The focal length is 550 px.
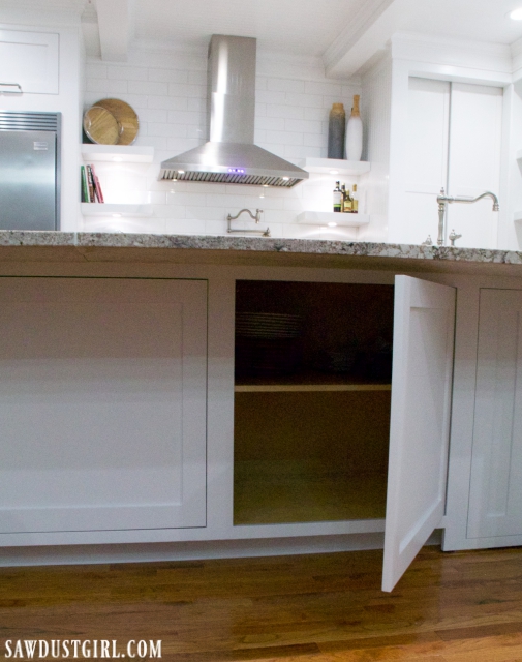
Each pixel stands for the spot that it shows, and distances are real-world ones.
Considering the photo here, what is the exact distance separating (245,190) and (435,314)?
290 cm

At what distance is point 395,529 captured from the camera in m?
1.00

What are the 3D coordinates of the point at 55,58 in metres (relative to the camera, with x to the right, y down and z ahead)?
(-1.22, -1.61, 3.25)

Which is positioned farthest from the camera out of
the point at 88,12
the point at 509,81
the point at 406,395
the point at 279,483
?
the point at 509,81

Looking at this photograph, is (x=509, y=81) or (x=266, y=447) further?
(x=509, y=81)

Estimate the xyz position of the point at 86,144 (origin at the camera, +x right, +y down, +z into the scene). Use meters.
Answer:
(-1.11, -1.18, 3.48)

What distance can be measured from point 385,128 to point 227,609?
325 centimetres

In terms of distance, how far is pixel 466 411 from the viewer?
4.74 ft

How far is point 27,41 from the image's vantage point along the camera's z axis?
3227mm

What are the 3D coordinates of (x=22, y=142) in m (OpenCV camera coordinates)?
(-1.41, -1.11, 3.24)

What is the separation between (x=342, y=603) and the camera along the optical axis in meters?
1.26

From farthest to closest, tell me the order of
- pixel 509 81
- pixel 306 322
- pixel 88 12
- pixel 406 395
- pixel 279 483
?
pixel 509 81 > pixel 88 12 > pixel 306 322 > pixel 279 483 > pixel 406 395

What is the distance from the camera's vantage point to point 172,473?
1.33 m

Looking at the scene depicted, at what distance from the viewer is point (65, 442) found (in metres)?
1.30

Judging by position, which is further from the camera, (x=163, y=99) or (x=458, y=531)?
(x=163, y=99)

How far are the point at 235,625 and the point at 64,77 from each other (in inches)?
126

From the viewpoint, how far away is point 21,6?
3.17m

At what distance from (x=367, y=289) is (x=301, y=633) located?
142 cm

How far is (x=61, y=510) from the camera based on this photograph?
51.4 inches

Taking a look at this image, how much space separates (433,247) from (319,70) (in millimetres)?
3459

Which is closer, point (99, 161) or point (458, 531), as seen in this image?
point (458, 531)

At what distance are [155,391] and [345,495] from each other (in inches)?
27.2

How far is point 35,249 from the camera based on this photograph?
1.03 metres
